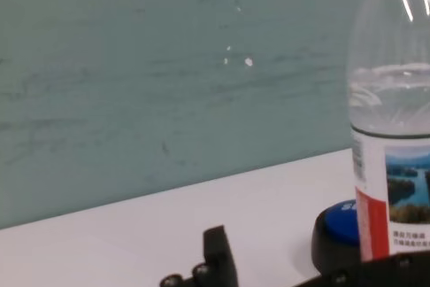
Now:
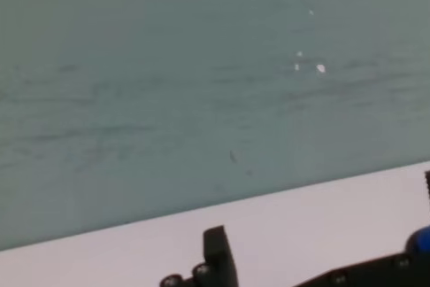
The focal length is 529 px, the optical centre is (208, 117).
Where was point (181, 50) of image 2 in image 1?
[113, 44]
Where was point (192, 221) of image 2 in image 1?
[126, 211]
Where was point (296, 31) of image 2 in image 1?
[225, 27]
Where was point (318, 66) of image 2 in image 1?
[247, 61]
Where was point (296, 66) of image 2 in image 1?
[225, 61]
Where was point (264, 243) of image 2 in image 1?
[193, 228]
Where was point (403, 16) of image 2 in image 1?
[323, 14]
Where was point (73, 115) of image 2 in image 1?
[5, 109]
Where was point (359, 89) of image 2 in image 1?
[285, 82]
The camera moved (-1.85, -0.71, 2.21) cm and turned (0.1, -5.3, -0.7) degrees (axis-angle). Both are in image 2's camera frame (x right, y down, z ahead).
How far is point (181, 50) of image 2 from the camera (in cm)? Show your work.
In image 1: (113, 44)
Lens distortion: small
Without the rotation = (113, 44) rotated by (-0.1, 5.3, 0.7) degrees = (164, 45)
Shift in x = 164 - 181 = -17 px
Pixels from centre = 164 - 208 = -44 px
Depth = (focal length * move right - pixels from centre * move ahead) / shift = (529 * (-1.85) - (-44) * 2.21) / (-17) = (-978.65 - (-97.24)) / (-17) = -881.41 / (-17) = 51.8 cm
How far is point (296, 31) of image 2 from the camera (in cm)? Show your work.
In image 1: (225, 27)
Lens distortion: small
Without the rotation = (225, 27) rotated by (-0.1, 5.3, 0.7) degrees = (275, 28)
Shift in x = 275 - 296 = -21 px
Pixels from centre = 275 - 208 = 67 px
Depth = (focal length * move right - pixels from centre * move ahead) / shift = (529 * (-1.85) - 67 * 2.21) / (-21) = (-978.65 - 148.07) / (-21) = -1126.72 / (-21) = 53.7 cm
